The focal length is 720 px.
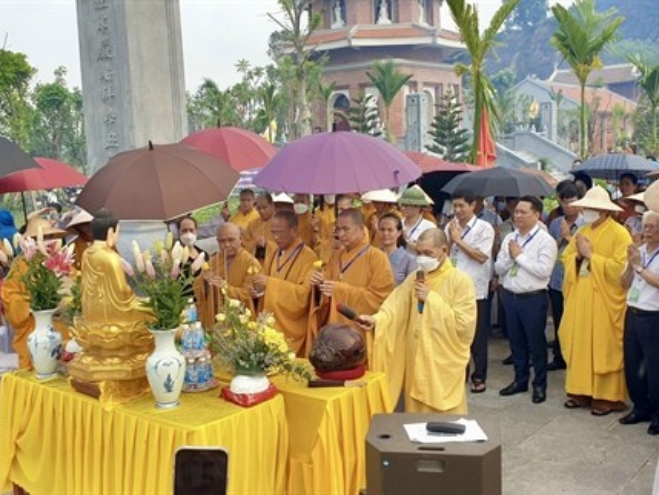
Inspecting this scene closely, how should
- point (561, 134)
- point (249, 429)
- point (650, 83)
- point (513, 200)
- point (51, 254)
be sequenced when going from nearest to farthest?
1. point (249, 429)
2. point (51, 254)
3. point (513, 200)
4. point (650, 83)
5. point (561, 134)

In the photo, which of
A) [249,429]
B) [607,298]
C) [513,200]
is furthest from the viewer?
[513,200]

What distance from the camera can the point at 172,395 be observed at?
11.5 ft

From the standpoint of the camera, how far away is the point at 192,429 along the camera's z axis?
10.6ft

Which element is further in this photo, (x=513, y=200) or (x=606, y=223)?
(x=513, y=200)

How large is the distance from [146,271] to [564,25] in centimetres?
1497

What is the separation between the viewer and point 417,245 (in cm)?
449

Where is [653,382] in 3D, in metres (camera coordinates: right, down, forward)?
(2.25, 0.93, 4.87)

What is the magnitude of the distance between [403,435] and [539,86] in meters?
61.4

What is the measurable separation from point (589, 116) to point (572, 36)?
32359mm

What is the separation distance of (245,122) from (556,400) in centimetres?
3370

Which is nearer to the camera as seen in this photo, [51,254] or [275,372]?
[275,372]

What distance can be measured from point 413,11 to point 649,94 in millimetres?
20721

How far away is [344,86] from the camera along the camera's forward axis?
40854mm

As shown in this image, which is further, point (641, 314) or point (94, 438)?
point (641, 314)

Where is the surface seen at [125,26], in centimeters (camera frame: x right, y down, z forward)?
(-206, -223, 749)

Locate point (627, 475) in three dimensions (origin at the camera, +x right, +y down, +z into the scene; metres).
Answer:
(1.81, 1.39, 4.29)

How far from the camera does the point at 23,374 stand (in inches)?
170

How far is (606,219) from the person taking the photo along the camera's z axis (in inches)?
209

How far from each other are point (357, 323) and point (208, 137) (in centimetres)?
248

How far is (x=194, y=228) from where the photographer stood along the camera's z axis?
21.6ft

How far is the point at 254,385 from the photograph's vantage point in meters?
3.50

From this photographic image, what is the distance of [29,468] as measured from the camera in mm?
4148
